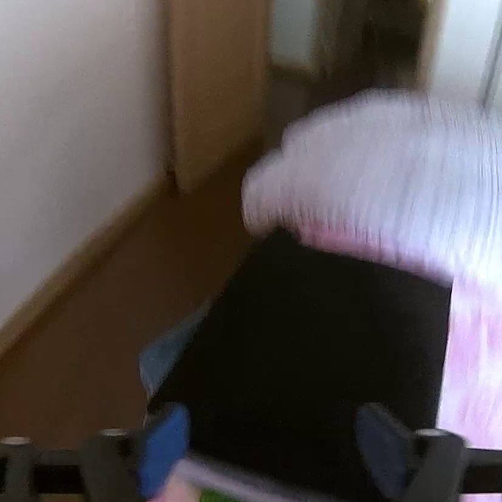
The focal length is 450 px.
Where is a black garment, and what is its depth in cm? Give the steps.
Pixel: (310, 334)
Edges: (198, 329), (437, 407)
Size in pixels = √((437 − 198)² + (407 − 329)²) = 251 px
True size ≈ 21.2 cm
Depth = focal length × true size ÷ size in pixels = 450 × 21.2 ÷ 251 = 38.0 cm
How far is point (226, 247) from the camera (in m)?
1.674
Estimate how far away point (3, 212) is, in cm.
112.4
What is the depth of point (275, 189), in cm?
79.0
